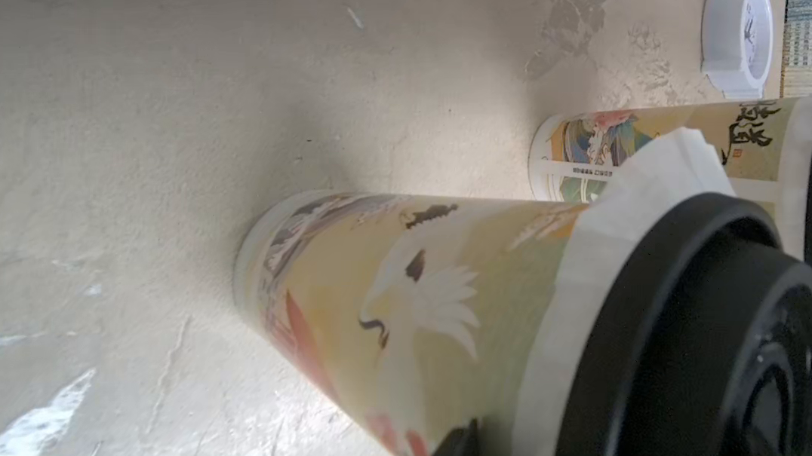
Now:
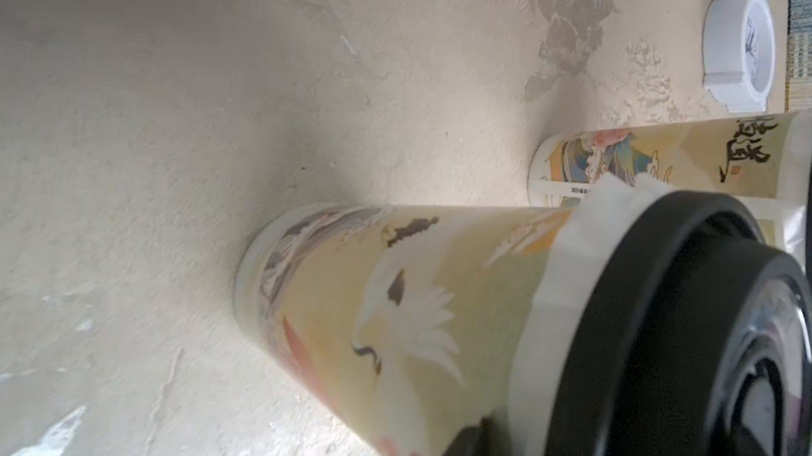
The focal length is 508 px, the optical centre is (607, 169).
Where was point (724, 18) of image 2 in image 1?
[724, 3]
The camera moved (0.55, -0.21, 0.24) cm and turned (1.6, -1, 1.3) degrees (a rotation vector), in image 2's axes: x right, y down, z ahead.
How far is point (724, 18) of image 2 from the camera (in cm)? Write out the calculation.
Same point in image 1: (724, 3)
Lens distortion: small, but non-square pixels can throw off triangulation
Estimated depth ≈ 46.8 cm
